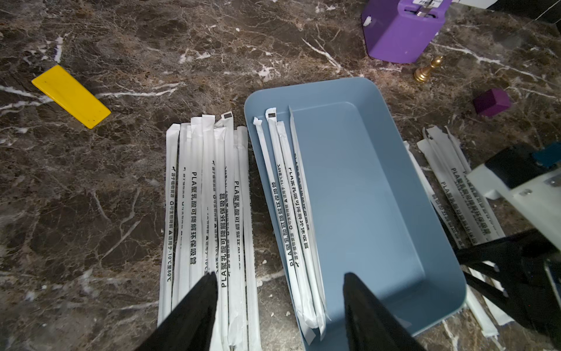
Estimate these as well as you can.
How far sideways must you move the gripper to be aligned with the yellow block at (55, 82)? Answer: About 22.8 cm to the left, I think.
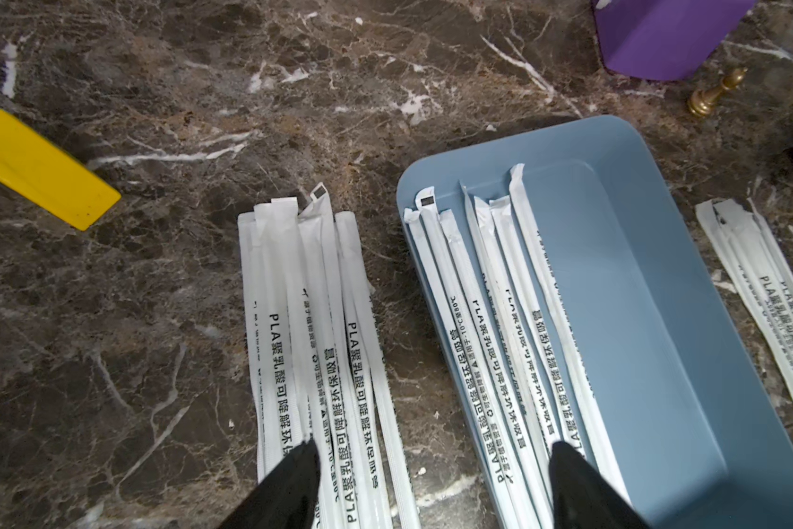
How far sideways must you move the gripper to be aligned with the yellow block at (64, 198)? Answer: About 21.0 cm to the left, I think.
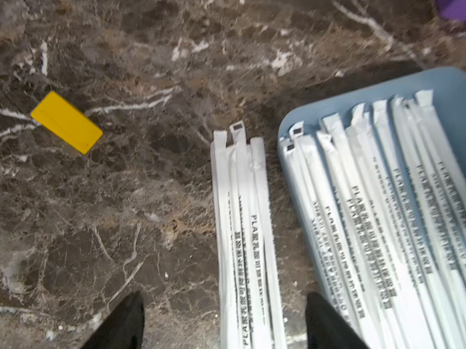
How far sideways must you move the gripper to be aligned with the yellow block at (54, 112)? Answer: About 15.4 cm to the left, I think.
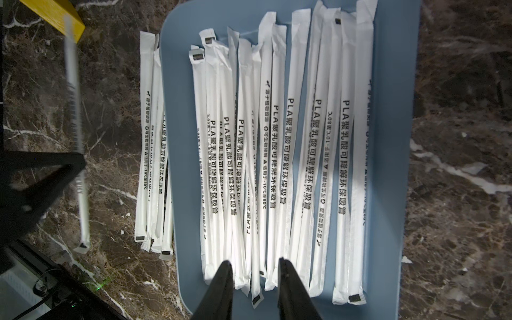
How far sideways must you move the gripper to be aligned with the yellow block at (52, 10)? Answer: About 25.2 cm to the left, I think.
